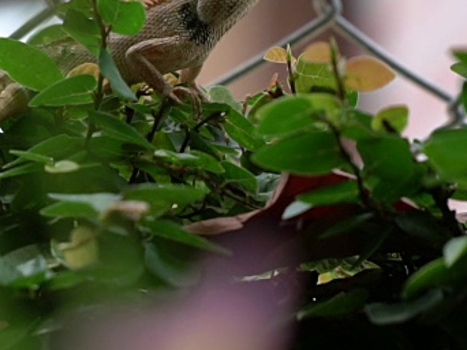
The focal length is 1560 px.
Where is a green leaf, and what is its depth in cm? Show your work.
Pixel: (302, 153)
Endpoints: (253, 157), (340, 151)
Size in pixels = sqrt((340 - 253)**2 + (157 - 151)**2) = 87 px
Actual size ~ 2.4 cm
Distance from the camera = focal length * actual size / size in pixels = 1560 * 2.4 / 87 = 43.0 cm
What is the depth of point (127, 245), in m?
0.437
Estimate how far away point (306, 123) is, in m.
0.430
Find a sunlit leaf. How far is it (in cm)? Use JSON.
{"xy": [22, 62], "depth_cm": 49.1}
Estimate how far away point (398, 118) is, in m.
0.430
